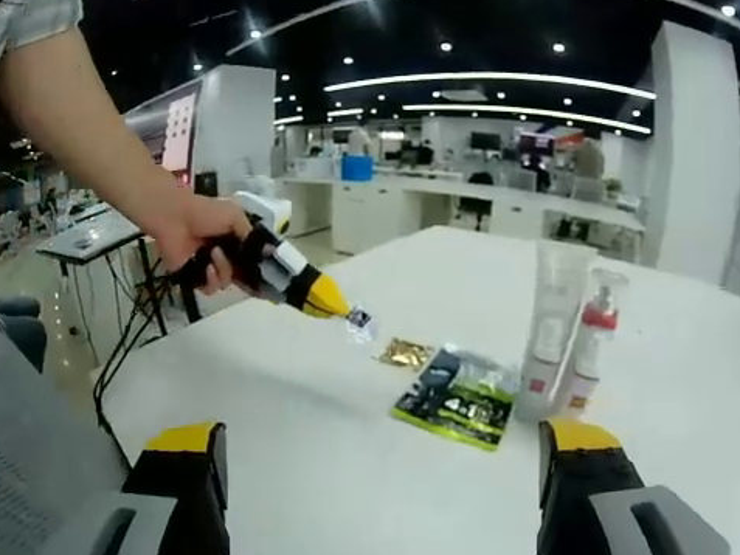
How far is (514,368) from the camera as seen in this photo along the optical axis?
0.398 metres

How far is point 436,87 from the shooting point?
5.087 meters

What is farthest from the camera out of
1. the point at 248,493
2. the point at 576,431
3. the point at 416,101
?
the point at 416,101

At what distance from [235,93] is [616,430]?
5.135 meters

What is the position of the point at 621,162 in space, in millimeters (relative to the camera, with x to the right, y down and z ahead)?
(4167, -1964, 4046)

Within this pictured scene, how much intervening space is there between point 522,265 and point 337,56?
4971 millimetres

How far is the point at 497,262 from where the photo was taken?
81.5 centimetres

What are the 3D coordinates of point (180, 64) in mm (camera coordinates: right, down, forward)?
(-2779, -3099, 3431)

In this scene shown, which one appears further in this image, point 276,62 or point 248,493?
point 276,62

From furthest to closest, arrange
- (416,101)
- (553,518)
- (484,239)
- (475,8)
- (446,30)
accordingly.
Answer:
(416,101) → (446,30) → (475,8) → (484,239) → (553,518)

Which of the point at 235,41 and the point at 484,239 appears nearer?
the point at 484,239

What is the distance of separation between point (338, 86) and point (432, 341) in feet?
19.837

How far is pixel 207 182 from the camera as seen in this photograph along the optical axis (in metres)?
4.037

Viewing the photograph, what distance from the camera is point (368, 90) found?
5.314 meters

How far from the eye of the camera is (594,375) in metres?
0.241

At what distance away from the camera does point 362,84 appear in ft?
17.113

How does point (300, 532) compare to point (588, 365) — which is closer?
point (300, 532)

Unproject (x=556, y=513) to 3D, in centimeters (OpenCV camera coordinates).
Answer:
(4.7, 6.1, 5.8)

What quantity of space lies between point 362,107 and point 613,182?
14.758 feet

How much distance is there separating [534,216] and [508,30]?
2705mm

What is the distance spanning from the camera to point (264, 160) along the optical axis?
14.619 feet

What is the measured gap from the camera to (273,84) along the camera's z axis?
4.282 meters

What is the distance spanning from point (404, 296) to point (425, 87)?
18.853ft
